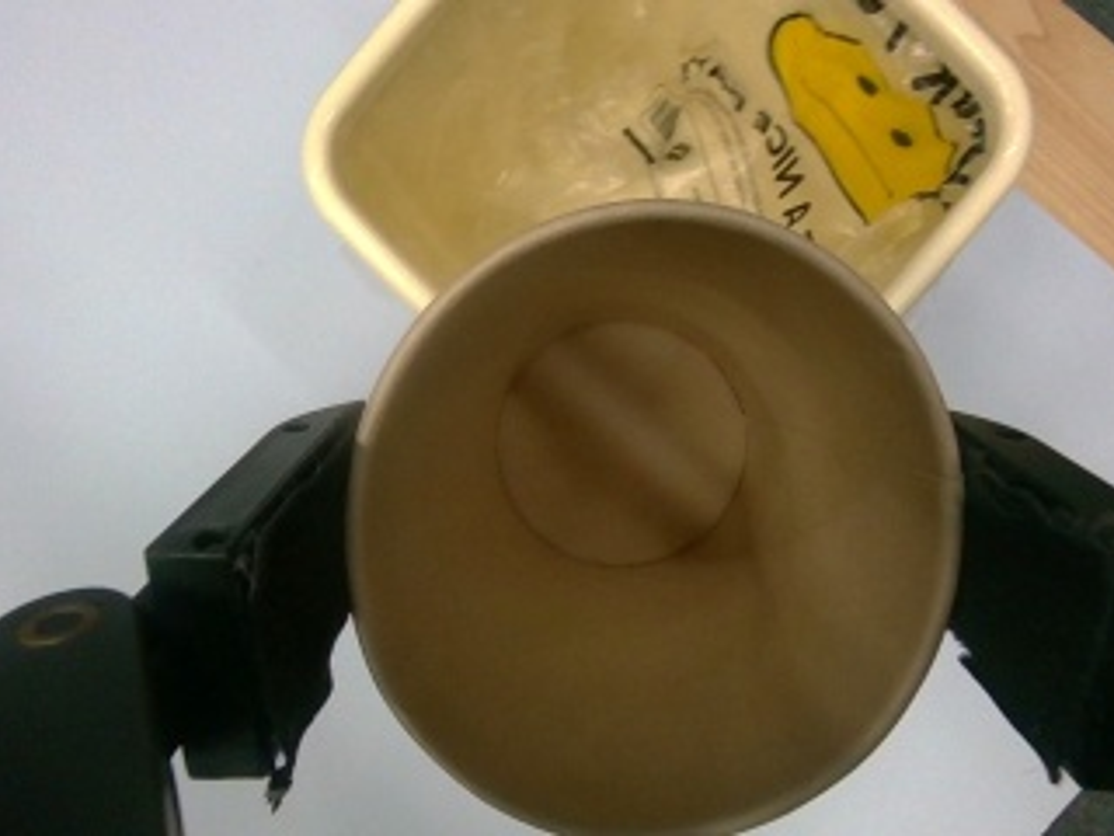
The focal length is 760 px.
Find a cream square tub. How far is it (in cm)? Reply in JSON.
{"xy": [402, 210], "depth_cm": 25.5}
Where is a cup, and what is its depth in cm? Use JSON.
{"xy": [645, 524], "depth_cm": 16.0}
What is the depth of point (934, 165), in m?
0.238
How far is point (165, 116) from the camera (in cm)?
35.3
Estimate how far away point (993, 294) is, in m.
0.344
